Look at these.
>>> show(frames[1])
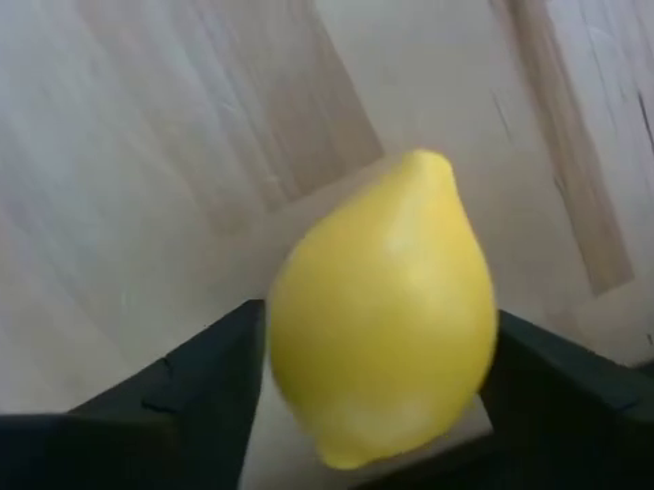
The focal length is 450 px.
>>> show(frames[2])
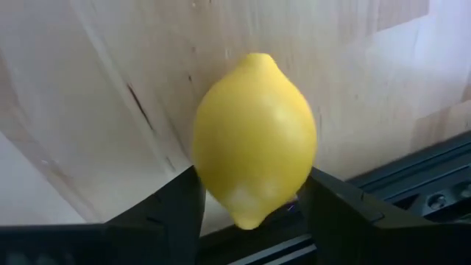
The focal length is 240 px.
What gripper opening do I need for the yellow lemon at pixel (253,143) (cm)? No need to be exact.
5 centimetres
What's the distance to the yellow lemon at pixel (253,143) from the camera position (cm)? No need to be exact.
7 centimetres
